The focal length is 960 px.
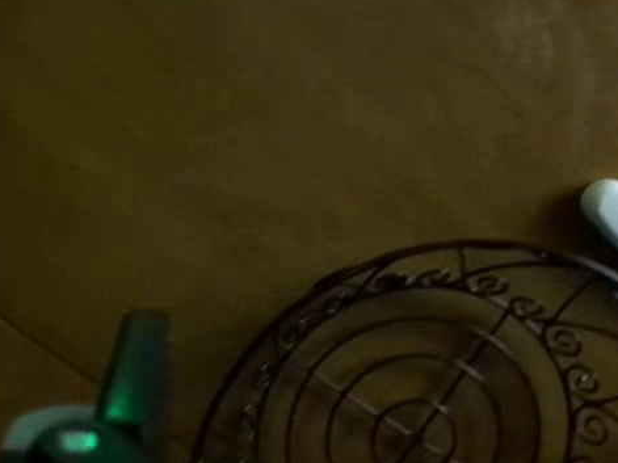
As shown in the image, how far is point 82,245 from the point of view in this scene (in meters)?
0.56

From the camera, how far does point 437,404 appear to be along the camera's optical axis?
617 mm

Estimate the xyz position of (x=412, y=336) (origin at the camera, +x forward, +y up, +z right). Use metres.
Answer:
(0.606, -0.066, 0.064)

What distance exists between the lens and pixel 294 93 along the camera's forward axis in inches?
22.59

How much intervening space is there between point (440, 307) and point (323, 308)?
74 millimetres

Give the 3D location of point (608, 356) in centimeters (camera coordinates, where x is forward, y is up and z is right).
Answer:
(61.9, -7.9, 18.7)

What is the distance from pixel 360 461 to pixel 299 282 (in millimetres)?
123

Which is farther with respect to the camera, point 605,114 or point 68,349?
point 605,114

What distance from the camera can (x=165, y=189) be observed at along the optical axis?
569mm

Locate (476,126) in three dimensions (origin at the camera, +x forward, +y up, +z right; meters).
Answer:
(0.597, 0.064, 0.101)

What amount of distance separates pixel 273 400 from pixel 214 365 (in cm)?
4.3

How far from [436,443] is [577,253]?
0.15m

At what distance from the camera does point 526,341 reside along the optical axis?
2.021ft

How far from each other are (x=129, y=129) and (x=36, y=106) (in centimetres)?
5.5

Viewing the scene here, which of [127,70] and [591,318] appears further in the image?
[591,318]

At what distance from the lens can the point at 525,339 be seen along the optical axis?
61.5 centimetres

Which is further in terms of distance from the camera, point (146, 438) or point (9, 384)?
point (9, 384)

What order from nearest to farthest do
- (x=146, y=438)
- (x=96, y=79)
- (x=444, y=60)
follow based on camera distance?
(x=146, y=438) → (x=96, y=79) → (x=444, y=60)

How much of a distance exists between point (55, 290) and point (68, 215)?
4.6 centimetres

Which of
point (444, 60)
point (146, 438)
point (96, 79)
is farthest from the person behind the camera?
point (444, 60)

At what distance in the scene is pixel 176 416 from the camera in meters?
0.59

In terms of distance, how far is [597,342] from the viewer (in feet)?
2.02

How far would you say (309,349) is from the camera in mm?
596
